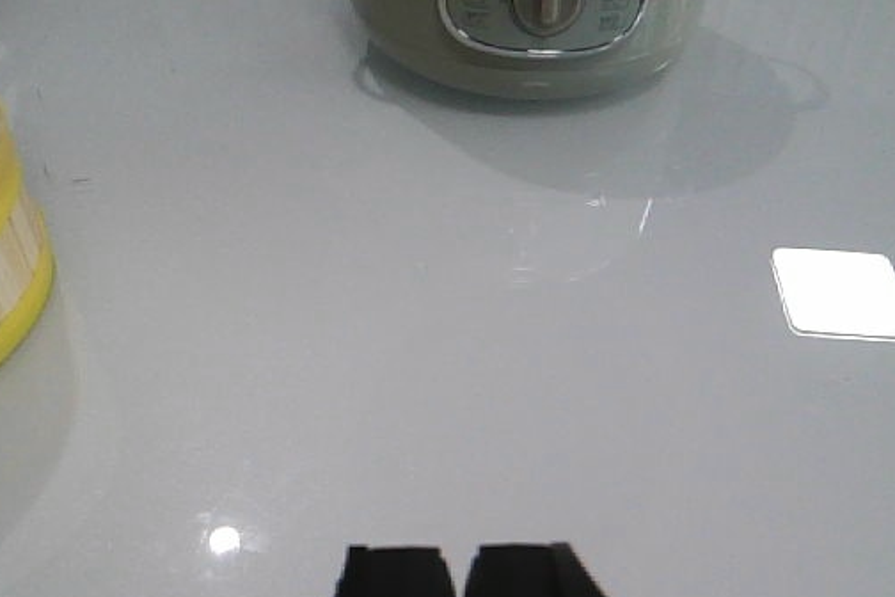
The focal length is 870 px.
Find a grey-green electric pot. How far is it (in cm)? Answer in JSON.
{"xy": [505, 32], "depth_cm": 51.6}
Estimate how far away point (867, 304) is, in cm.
46.0
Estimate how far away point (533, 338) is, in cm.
42.7
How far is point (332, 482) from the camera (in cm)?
36.8
